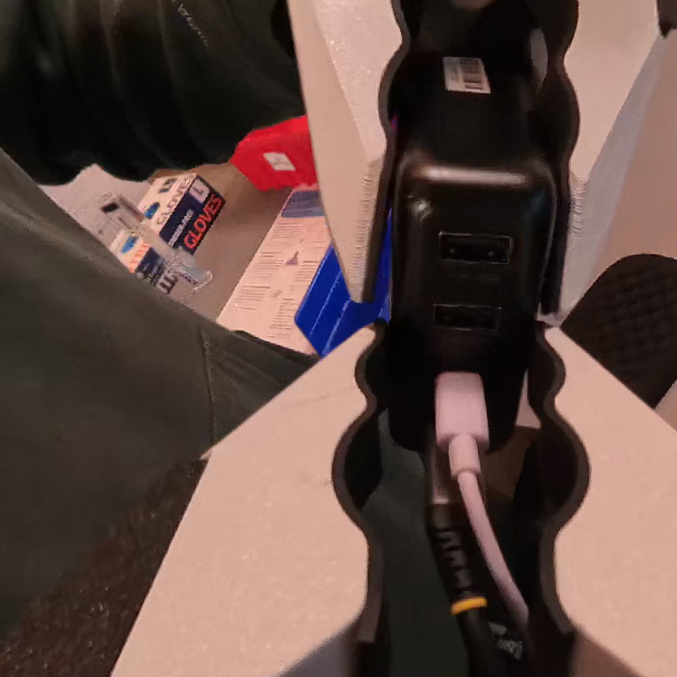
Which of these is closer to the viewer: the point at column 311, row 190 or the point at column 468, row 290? The point at column 468, row 290.
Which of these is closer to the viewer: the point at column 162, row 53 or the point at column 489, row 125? The point at column 489, row 125.
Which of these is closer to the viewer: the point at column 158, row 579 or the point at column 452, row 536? The point at column 158, row 579.
